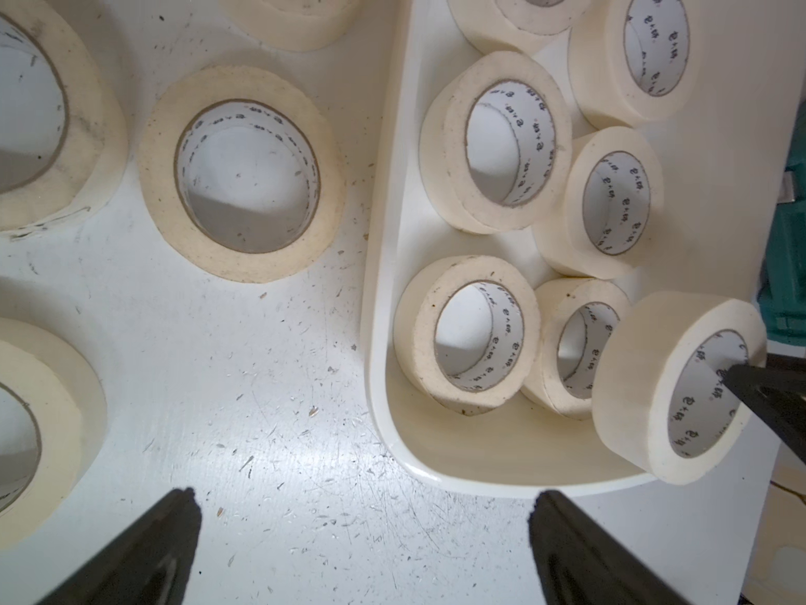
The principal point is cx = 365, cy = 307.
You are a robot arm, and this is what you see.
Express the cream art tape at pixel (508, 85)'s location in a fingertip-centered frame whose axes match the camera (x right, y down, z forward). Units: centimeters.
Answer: (10.2, -20.2, 15.4)
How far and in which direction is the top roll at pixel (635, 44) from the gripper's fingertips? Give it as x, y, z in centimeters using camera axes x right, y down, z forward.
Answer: (24.4, -27.6, 21.8)
